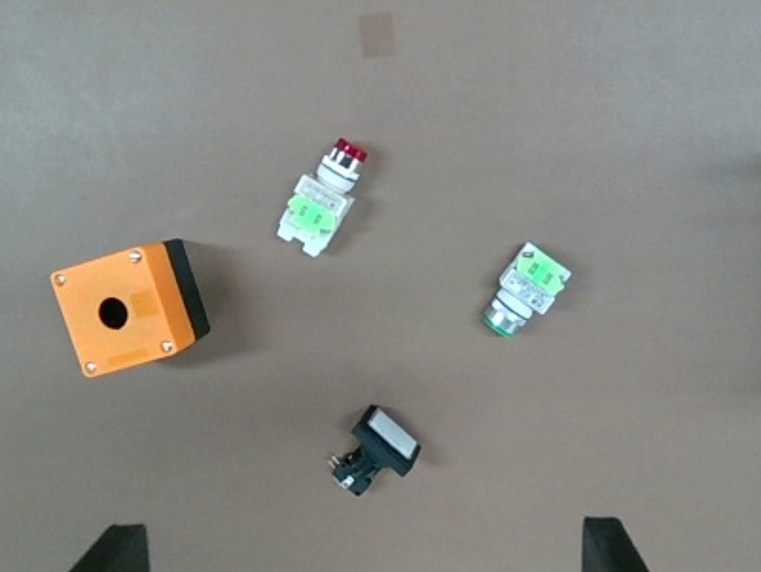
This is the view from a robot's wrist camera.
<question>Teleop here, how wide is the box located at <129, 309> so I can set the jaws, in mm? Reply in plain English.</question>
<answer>The real-world width of the box located at <129, 309> is close to 86 mm.</answer>
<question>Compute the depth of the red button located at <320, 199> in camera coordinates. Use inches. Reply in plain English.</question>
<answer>The camera is separated from the red button located at <320, 199> by 20.1 in.</answer>
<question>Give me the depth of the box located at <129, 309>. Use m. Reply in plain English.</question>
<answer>The estimated depth of the box located at <129, 309> from the camera is 0.494 m.</answer>
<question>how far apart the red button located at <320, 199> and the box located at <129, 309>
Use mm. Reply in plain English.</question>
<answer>The 3D distance between the red button located at <320, 199> and the box located at <129, 309> comes to 149 mm.</answer>
